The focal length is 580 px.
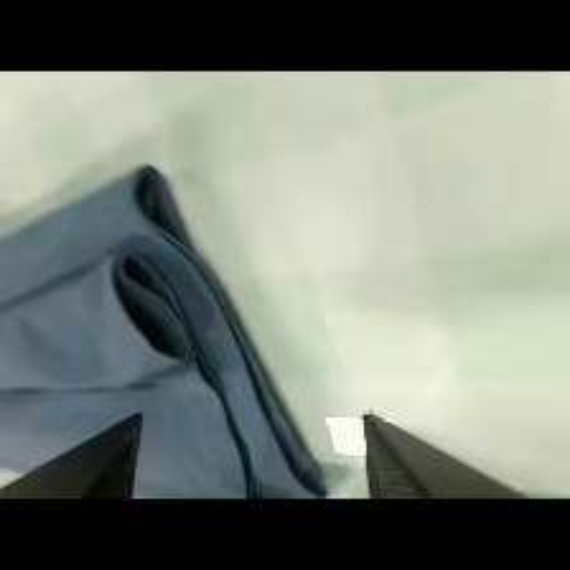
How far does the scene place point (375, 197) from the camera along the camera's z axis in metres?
0.178

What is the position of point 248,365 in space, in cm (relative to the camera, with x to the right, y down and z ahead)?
(0.0, 2.1, 25.2)

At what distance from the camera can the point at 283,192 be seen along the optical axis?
0.197 metres

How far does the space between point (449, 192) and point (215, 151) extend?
0.277 ft

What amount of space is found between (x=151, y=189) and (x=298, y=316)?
0.259 feet

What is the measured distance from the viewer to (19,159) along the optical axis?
28.7 centimetres

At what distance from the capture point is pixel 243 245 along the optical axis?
0.219 meters

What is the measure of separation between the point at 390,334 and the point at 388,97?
7.6cm

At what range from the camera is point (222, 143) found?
203mm

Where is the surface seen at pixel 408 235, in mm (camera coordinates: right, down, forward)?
(49, -25, 177)

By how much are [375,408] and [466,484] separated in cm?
8.1

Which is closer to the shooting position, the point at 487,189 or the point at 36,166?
the point at 487,189

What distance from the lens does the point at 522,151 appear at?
0.147 metres

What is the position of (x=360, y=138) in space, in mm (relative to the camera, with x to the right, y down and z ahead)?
(33, -52, 172)

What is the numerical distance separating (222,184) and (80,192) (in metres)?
0.089

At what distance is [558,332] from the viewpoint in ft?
0.538

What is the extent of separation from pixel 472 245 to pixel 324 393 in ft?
0.290

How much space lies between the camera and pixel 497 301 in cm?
17.0

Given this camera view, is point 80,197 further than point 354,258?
Yes

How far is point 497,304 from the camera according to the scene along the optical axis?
0.560 feet

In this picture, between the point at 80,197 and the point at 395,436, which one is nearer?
the point at 395,436
